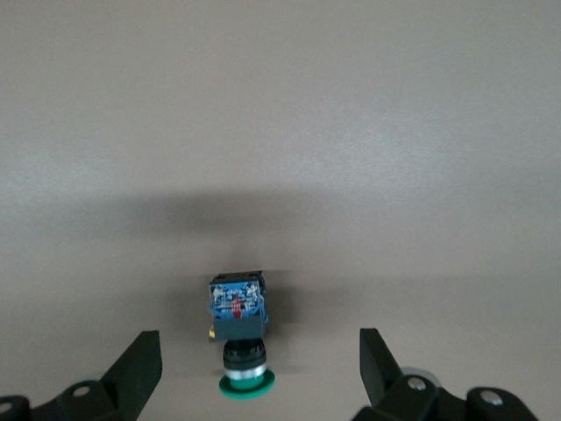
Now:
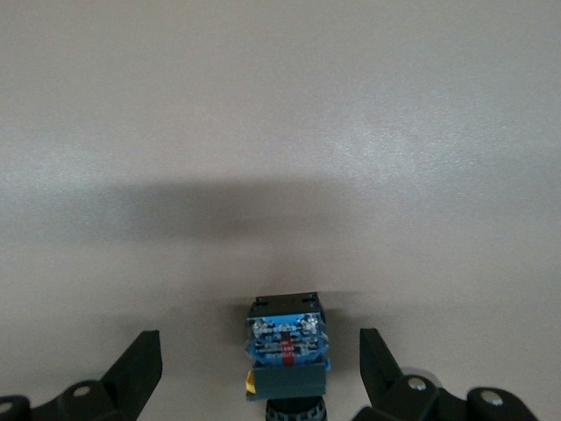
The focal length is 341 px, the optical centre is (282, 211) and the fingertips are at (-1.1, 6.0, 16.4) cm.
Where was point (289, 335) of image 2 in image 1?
[237, 297]
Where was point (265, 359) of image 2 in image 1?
[221, 313]
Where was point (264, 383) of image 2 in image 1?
[221, 330]
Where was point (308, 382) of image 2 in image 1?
[251, 329]
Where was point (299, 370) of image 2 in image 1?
[244, 321]
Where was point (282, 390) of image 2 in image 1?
[234, 334]
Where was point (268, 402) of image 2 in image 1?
[225, 343]
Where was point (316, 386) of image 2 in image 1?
[256, 331]
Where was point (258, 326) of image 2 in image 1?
[216, 291]
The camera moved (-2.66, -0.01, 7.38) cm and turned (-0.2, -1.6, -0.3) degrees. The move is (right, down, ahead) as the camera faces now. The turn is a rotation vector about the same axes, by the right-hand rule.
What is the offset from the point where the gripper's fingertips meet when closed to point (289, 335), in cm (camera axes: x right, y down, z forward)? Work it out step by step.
Match in image 1: (237, 297)
Lens distortion: small
With the camera's turn undone = (237, 297) rotated by (0.2, 1.6, 0.3) degrees = (246, 295)
Shift in x = 246 − 289 = -43 px
Pixels from centre = 246 − 282 = -36 px
Depth = (focal length × move right − pixels from centre × move ahead) ÷ shift = (341 × (-2.66) − (-36) × 7.38) ÷ (-43) = (-907.06 − (-265.68)) ÷ (-43) = -641.38 ÷ (-43) = 14.9 cm
Right of the camera = (x − centre x) × depth ÷ focal length = (289 − 282) × 14.9 ÷ 341 = 0.3 cm
Down from the camera = (y − centre y) × depth ÷ focal length = (335 − 211) × 14.9 ÷ 341 = 5.4 cm
From the fingertips = (right, down, depth) − fingertips = (0.3, 5.4, 14.9) − (-1.1, 6.0, 16.4) = (1.4, -0.6, -1.5) cm
Between the fingers? yes
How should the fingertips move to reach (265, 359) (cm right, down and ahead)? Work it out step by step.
Match in image 1: (221, 313)
Lens distortion: small
With the camera's turn undone = (221, 313) rotated by (0.2, 1.6, 0.3) degrees = (230, 311)
Shift in y = 311 − 359 = -48 px
Pixels from centre = 311 − 211 = 100 px
Depth = (focal length × move down − pixels from centre × move ahead) ÷ shift = (341 × (-0.01) − 100 × 7.38) ÷ (-48) = (-3.41 − 738) ÷ (-48) = -741.41 ÷ (-48) = 15.4 cm
Right of the camera = (x − centre x) × depth ÷ focal length = (265 − 282) × 15.4 ÷ 341 = -0.8 cm
Down from the camera = (y − centre y) × depth ÷ focal length = (359 − 211) × 15.4 ÷ 341 = 6.7 cm
From the fingertips = (right, down, depth) − fingertips = (-0.8, 6.7, 15.4) − (-1.1, 6.0, 16.4) = (0.3, 0.7, -1.0) cm
Between the fingers? yes
